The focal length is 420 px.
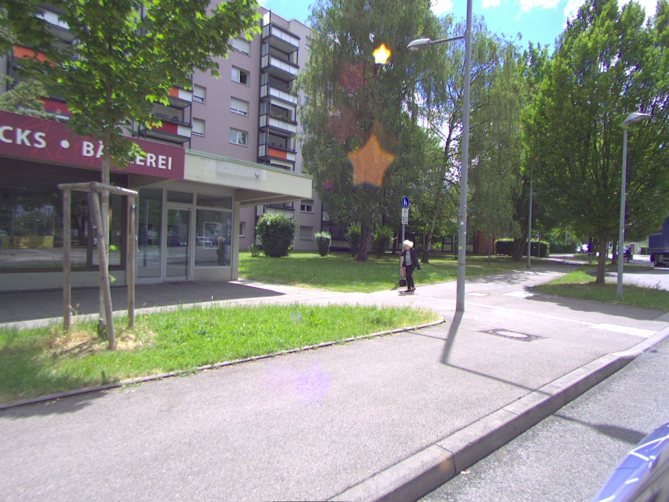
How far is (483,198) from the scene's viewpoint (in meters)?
24.0

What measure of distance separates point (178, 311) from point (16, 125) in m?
4.42

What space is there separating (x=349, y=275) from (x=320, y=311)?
8.09 meters

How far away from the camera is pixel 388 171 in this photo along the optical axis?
24.3m

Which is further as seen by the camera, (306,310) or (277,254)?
(277,254)

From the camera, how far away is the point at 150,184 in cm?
1088

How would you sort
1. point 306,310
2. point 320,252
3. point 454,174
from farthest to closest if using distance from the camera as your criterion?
point 320,252, point 454,174, point 306,310

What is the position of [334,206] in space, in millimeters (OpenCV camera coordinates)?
(-34, -2622, 25687)

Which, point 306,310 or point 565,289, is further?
point 565,289

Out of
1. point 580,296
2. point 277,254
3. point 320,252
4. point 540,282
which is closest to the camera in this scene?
point 580,296

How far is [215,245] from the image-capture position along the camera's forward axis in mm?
13646

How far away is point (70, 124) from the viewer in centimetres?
470

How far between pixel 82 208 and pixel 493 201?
20.5 m

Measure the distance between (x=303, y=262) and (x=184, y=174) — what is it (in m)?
12.4

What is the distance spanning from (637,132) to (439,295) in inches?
370

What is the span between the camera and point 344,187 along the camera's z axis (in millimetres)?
25076

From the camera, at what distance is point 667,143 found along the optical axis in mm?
13928

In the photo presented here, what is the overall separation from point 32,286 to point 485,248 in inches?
1653

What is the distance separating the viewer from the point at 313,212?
44514mm

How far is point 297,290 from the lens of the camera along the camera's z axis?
39.4ft

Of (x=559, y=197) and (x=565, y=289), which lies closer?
(x=565, y=289)

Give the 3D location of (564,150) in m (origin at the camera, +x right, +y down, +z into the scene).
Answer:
(8.14, -3.42, 15.24)

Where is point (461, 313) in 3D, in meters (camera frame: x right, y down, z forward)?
(2.56, 1.21, 8.60)
